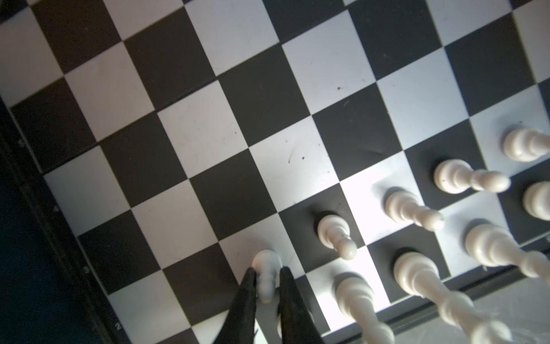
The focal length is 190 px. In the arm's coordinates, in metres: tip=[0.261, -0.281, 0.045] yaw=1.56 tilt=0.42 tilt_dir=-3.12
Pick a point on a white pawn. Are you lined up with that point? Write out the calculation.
White pawn: pixel (266, 262)
Spot straight below the gripper: (266, 279)
Gap right in the picture ~ 0.000 m
Gap up in the picture ~ 0.007 m
Picture right, in the arm's axes = (cos(yaw), sin(yaw)) = (cos(1.56), sin(1.56)) = (0.011, 1.000)
Picture up, in the arm's axes = (-sin(yaw), cos(yaw)) = (-1.000, 0.011)
Move = gap right * picture right + gap up * picture up = 0.000 * (0.011, 1.000) + 0.007 * (-1.000, 0.011) = (-0.007, 0.000) m
Target = tip + move = (0.261, -0.281) + (-0.007, 0.000) = (0.254, -0.281) m
Length of the move = sqrt((-0.007)**2 + 0.000**2) = 0.007 m
Lined up (within 0.02 m)? 0.007 < 0.02, so yes
